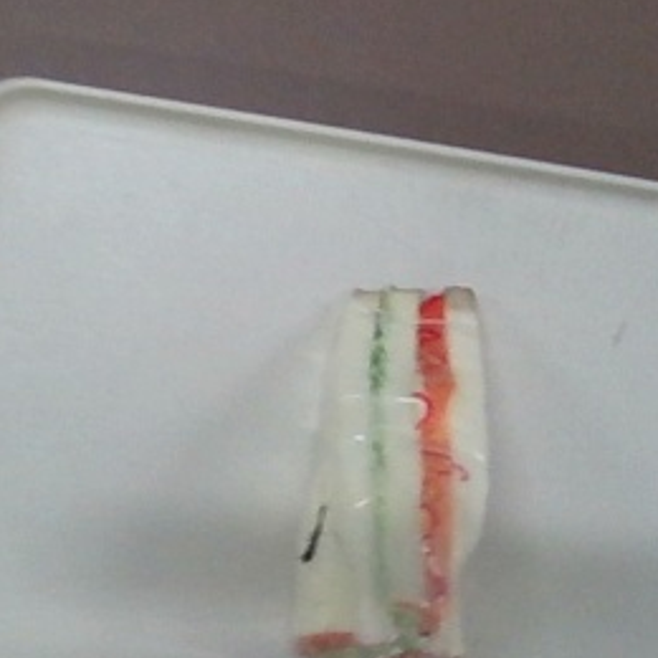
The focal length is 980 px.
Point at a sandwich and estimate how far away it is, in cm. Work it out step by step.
Location: (393, 489)
Endpoints: (308, 469), (486, 494)
Size in pixels = √((486 - 308)² + (494 - 469)²) = 180 px
True size ≈ 6.5 cm
Depth = focal length × true size / size in pixels = 980 × 6.5 / 180 = 35.4 cm
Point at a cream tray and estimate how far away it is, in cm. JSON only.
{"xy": [102, 327], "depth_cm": 36.9}
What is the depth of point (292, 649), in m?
0.383
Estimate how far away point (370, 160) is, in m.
0.363
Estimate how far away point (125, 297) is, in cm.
36.8
